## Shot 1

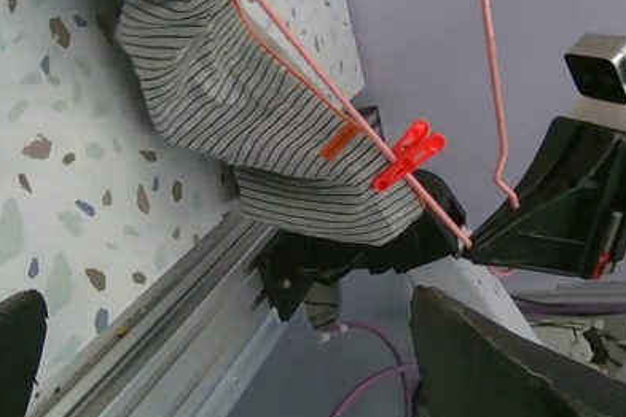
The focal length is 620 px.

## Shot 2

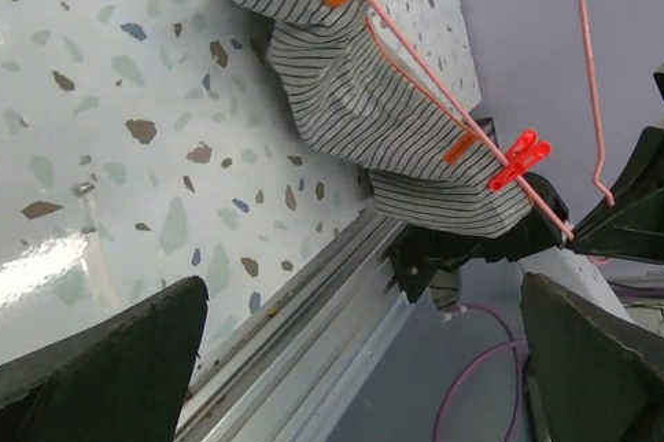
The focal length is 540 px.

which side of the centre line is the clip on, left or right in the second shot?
Right
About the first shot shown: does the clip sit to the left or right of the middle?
Right
